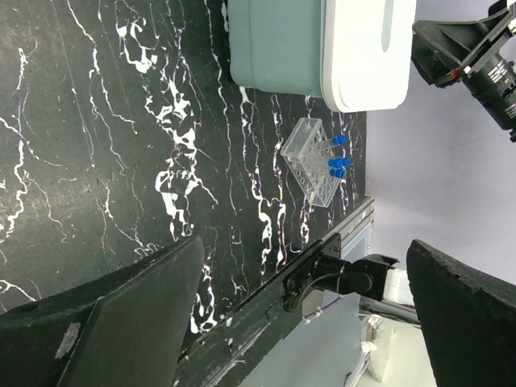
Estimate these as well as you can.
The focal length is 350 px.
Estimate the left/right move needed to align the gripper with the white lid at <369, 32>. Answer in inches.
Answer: Maybe 2.5 in to the right.
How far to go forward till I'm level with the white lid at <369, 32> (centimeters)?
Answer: Around 25.4 cm forward.
